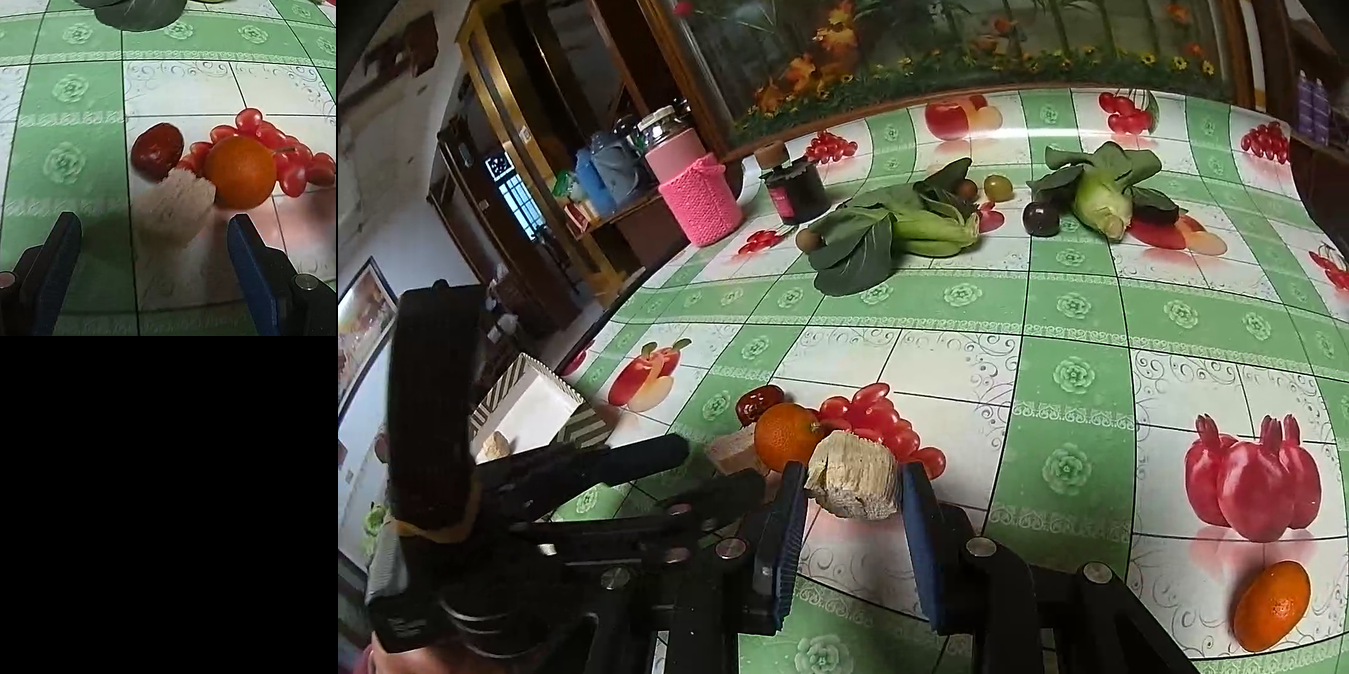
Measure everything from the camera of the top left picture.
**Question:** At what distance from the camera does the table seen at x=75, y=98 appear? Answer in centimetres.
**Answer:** That's 16.7cm.

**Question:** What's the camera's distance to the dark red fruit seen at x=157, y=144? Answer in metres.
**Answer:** 0.137m, roughly.

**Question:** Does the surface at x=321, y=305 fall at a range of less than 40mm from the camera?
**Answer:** No.

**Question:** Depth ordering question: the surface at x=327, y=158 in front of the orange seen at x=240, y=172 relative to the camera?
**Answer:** No.

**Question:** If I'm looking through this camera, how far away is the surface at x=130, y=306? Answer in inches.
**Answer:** 4.6in from the camera.

